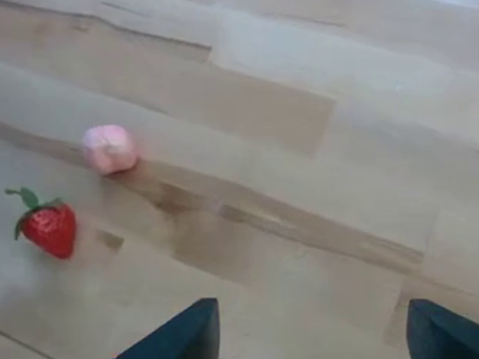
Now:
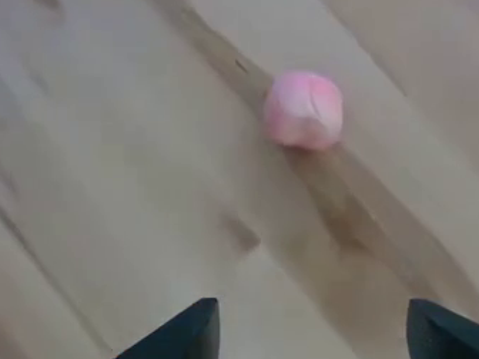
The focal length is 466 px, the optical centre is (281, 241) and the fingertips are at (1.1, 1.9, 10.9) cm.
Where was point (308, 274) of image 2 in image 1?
[160, 241]
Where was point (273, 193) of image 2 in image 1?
[118, 206]
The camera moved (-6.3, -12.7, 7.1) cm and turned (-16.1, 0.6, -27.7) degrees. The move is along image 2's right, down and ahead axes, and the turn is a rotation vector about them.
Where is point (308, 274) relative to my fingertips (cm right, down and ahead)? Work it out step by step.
In image 1: (160, 241)
Lens distortion: small
Corrected for the turn = (160, 241) rotated by (16.1, -0.6, 27.7) degrees = (195, 49)
Shift in y = 49 − 274 = -225 px
Pixels from centre = 49 − 241 = -192 px
Depth = (focal length × move down − pixels from centre × move ahead) / shift = (466 × (-12.7) − (-192) × 7.1) / (-225) = (-5918.2 − (-1363.2)) / (-225) = -4555 / (-225) = 20.2 cm
Right of the camera = (x − centre x) × depth / focal length = (308 − 281) × 20.2 / 466 = 1.2 cm
Down from the camera = (y − centre y) × depth / focal length = (274 − 241) × 20.2 / 466 = 1.4 cm
From the fingertips = (right, down, depth) − fingertips = (1.2, 1.4, 20.2) − (1.1, 1.9, 10.9) = (0.1, -0.5, 9.3) cm
Between the fingers? no
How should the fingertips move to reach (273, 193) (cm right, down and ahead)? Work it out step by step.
In image 1: (118, 206)
Lens distortion: small
Corrected for the turn = (118, 206) rotated by (16.1, -0.6, 27.7) degrees = (169, -10)
Shift in y = -10 − 193 = -203 px
Pixels from centre = -10 − 241 = -251 px
Depth = (focal length × move down − pixels from centre × move ahead) / shift = (466 × (-12.7) − (-251) × 7.1) / (-203) = (-5918.2 − (-1782.1)) / (-203) = -4136.1 / (-203) = 20.4 cm
Right of the camera = (x − centre x) × depth / focal length = (273 − 281) × 20.4 / 466 = -0.4 cm
Down from the camera = (y − centre y) × depth / focal length = (193 − 241) × 20.4 / 466 = -2.1 cm
From the fingertips = (right, down, depth) − fingertips = (-0.4, -2.1, 20.4) − (1.1, 1.9, 10.9) = (-1.5, -4.0, 9.5) cm
Between the fingers? no
